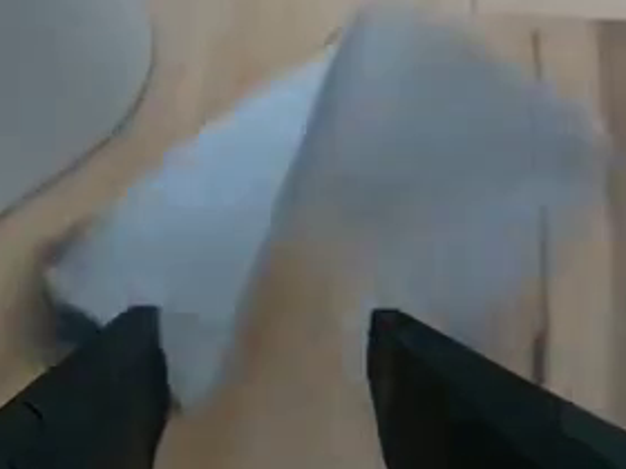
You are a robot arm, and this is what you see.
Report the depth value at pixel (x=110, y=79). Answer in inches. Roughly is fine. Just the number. 6
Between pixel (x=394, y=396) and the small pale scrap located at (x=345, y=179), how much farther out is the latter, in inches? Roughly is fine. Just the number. 2
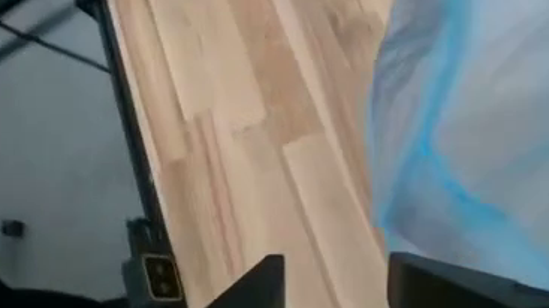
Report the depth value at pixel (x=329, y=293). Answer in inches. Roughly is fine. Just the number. 16
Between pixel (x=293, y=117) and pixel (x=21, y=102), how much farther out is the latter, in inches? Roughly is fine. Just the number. 53
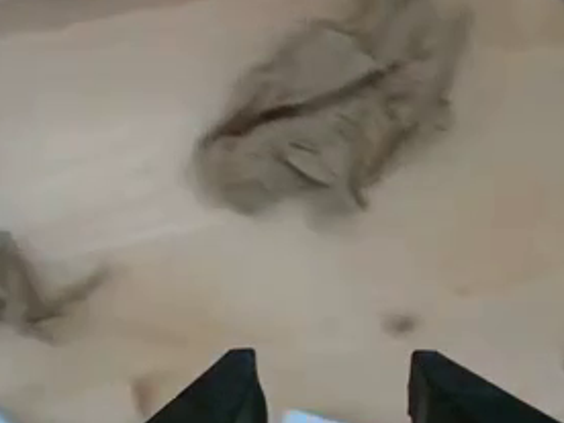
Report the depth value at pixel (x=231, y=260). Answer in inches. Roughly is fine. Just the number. 9
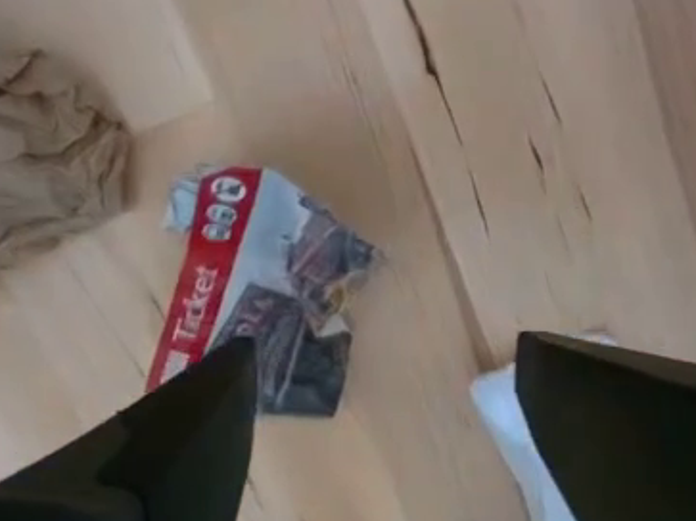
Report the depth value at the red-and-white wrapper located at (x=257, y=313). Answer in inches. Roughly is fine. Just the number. 7
